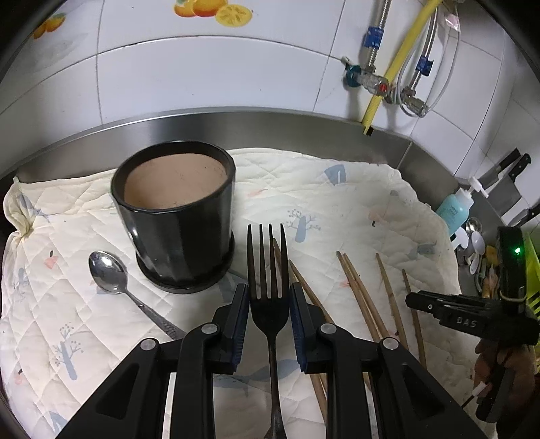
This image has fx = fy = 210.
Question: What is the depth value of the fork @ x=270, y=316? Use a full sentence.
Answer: The depth of the fork @ x=270, y=316 is 0.116 metres.

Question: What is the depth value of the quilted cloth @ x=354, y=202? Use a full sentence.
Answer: The depth of the quilted cloth @ x=354, y=202 is 0.336 metres.

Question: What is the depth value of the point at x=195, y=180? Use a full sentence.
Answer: The depth of the point at x=195, y=180 is 0.191 metres.

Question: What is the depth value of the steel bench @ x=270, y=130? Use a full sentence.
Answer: The depth of the steel bench @ x=270, y=130 is 0.283 metres.

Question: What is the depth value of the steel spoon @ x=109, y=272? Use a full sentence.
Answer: The depth of the steel spoon @ x=109, y=272 is 0.174 metres.

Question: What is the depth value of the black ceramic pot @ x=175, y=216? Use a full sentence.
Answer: The depth of the black ceramic pot @ x=175, y=216 is 0.120 metres.

